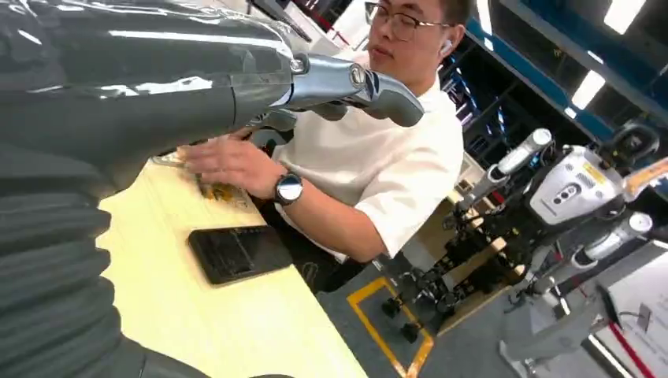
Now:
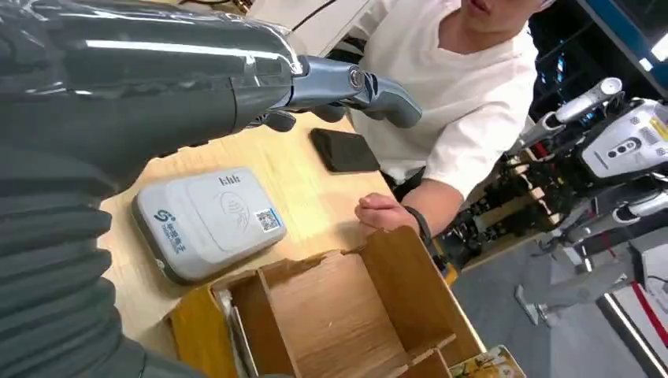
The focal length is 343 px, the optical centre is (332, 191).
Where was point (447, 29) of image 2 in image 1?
hidden
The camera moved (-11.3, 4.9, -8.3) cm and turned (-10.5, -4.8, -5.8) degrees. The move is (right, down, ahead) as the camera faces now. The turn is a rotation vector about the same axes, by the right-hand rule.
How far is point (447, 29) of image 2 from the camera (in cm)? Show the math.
In image 1: hidden, so can't triangulate
Estimated depth ≈ 72.0 cm
